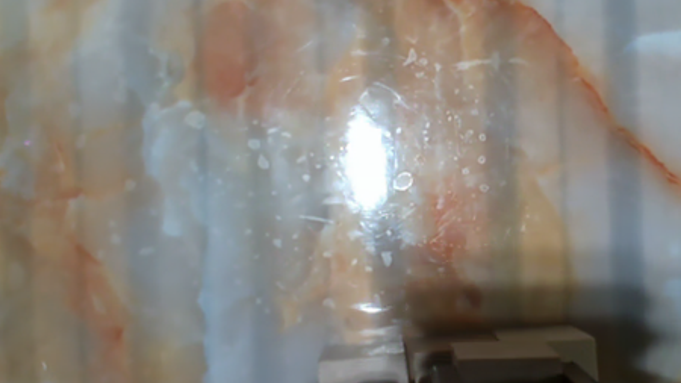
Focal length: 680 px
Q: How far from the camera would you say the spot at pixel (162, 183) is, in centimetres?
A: 26.3cm
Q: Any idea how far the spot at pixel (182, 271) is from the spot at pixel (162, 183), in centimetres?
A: 3.4cm
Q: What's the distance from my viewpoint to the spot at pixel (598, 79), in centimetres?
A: 25.4cm
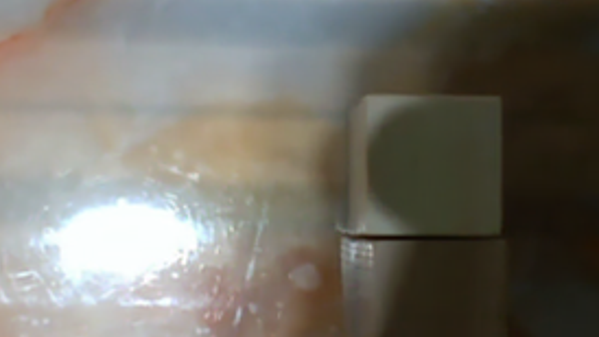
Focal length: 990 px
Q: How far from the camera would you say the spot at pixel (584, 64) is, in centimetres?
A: 24.6cm
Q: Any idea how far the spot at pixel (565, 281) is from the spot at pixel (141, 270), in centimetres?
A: 10.3cm
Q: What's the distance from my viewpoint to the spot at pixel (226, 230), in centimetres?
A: 23.7cm
